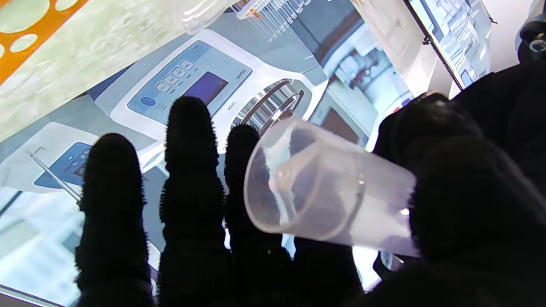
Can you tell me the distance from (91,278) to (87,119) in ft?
1.887

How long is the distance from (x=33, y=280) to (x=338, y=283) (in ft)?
1.828

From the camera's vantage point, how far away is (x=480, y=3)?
7.989 feet

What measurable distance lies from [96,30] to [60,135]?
0.992 ft

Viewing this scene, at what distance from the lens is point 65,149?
1.679 feet

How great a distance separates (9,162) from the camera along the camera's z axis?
0.458 meters

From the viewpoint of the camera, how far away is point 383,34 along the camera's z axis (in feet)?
7.687

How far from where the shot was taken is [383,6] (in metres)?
2.495

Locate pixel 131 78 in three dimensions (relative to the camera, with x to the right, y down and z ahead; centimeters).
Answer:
(-32.3, -16.9, 63.0)

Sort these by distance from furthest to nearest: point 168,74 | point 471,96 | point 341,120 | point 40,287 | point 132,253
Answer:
point 341,120
point 168,74
point 40,287
point 471,96
point 132,253

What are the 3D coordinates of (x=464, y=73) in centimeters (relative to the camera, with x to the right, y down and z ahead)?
(107.5, -45.0, 164.8)

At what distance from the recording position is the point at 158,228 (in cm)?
56.6

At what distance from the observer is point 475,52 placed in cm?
190.3

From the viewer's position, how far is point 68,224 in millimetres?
480

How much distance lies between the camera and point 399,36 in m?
2.500

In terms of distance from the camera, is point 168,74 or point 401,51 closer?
point 168,74

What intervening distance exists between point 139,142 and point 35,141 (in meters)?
0.178

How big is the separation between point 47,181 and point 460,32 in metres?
2.222

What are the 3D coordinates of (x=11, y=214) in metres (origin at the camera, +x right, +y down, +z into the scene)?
(-0.434, 0.100, 0.440)

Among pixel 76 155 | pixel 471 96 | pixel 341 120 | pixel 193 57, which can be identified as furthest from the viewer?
pixel 341 120

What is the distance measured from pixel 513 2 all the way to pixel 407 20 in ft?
3.962

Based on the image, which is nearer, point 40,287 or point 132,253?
point 132,253
